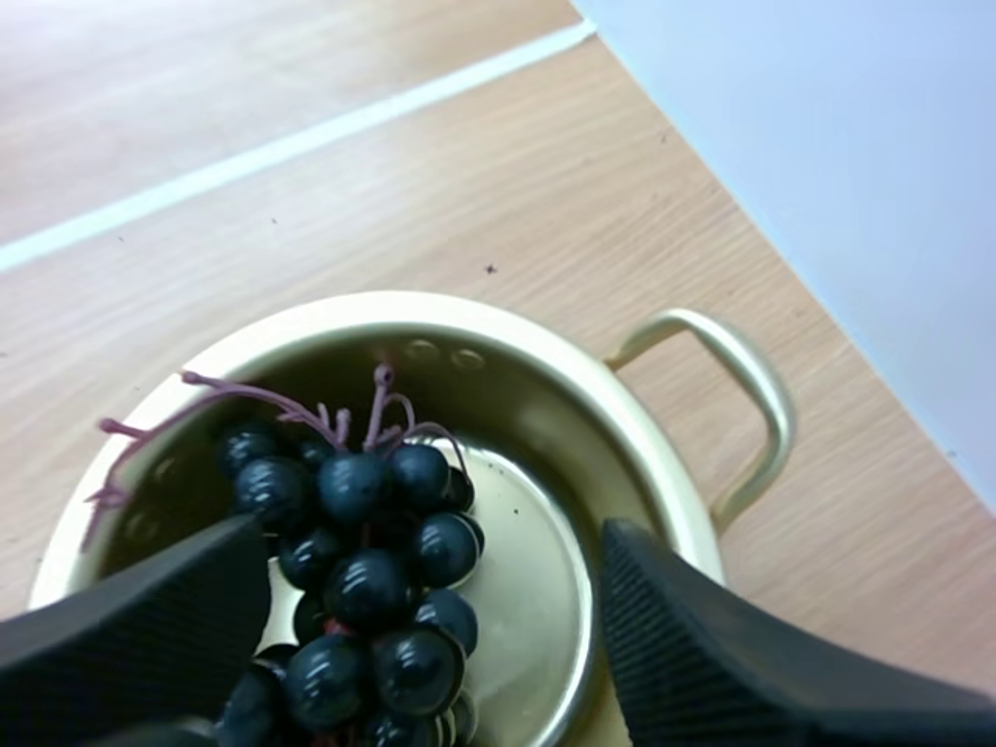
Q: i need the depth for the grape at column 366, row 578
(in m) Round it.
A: 0.15 m.
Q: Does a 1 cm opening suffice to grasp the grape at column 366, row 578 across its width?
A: No.
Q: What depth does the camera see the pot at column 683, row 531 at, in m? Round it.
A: 0.15 m.
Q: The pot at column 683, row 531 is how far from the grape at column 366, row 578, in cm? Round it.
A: 8 cm.
